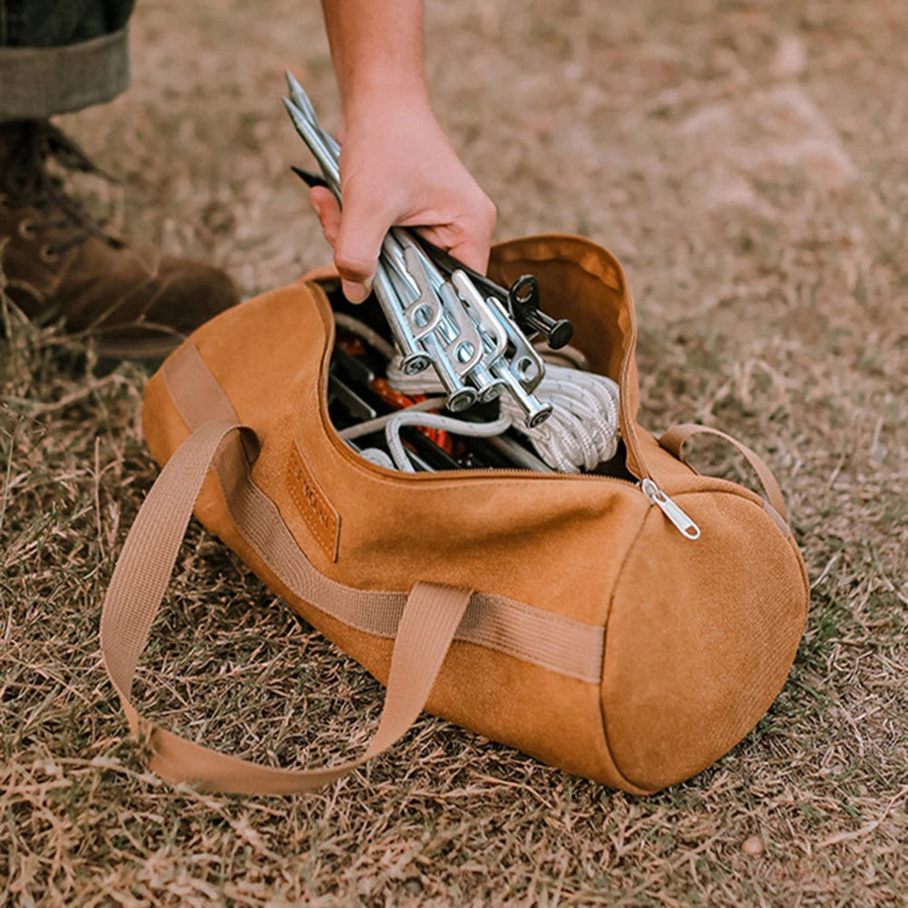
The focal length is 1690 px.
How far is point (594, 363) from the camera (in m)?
1.196
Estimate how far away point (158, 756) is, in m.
0.973
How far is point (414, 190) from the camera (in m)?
1.114
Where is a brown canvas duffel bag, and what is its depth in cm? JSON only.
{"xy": [472, 574], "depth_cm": 98.8}
